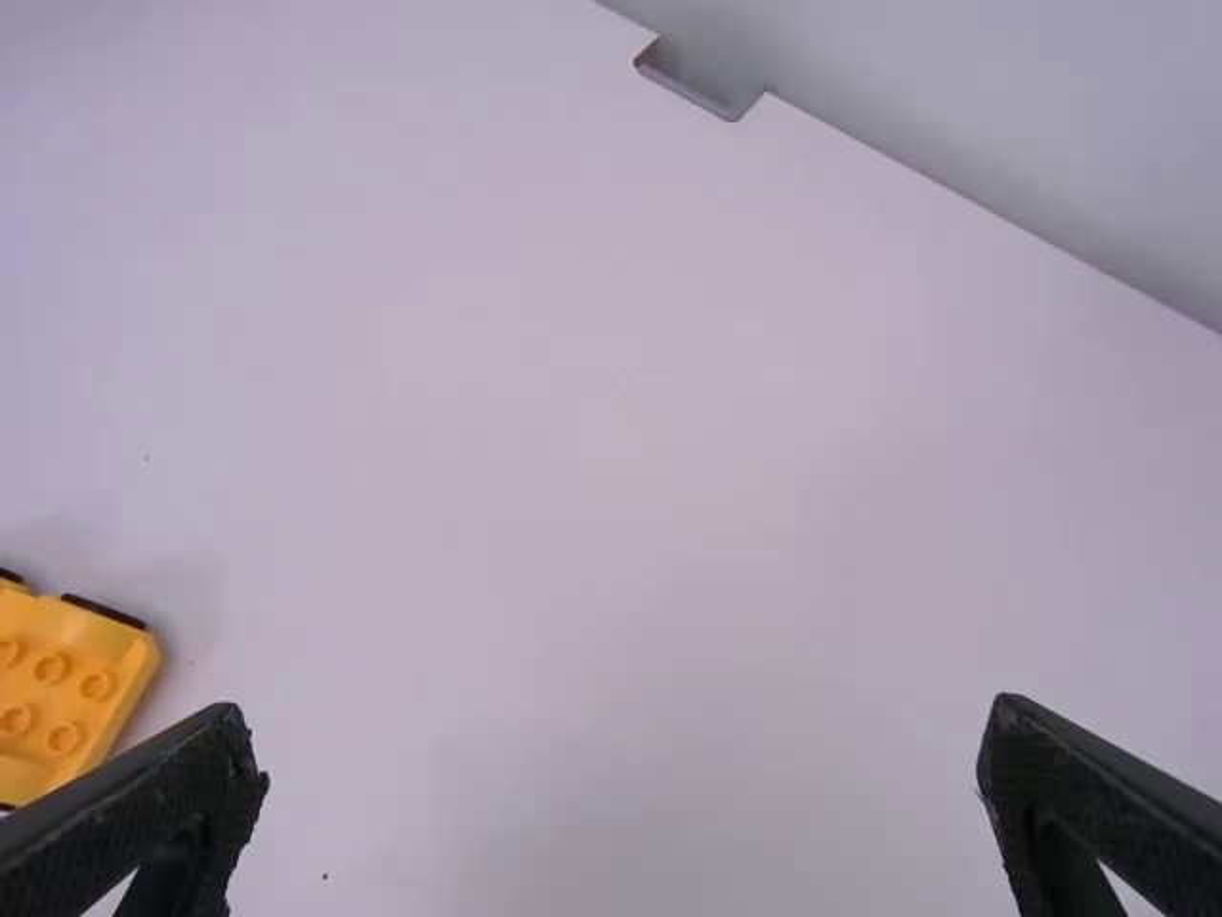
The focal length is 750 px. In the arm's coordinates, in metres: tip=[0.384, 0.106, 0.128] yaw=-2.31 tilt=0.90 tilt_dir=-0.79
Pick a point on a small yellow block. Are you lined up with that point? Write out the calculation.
Small yellow block: pixel (79, 660)
Spot straight below the gripper: (587, 792)
Offset right in the image ~ -0.159 m
Offset up in the image ~ 0.036 m
Image right, in the arm's axes = (cos(yaw), sin(yaw)) = (cos(-2.31), sin(-2.31)) = (-0.674, -0.739)
Image up, in the arm's axes = (-sin(yaw), cos(yaw)) = (0.739, -0.674)
Move = offset right * image right + offset up * image up = -0.159 * (-0.674, -0.739) + 0.036 * (0.739, -0.674) = (0.134, 0.093) m
Goal = tip + move = (0.384, 0.106) + (0.134, 0.093) = (0.518, 0.199) m
Distance to move = sqrt(0.134**2 + 0.093**2) = 0.163 m
Lined up (within 0.02 m)? 0.163 >= 0.02, so no
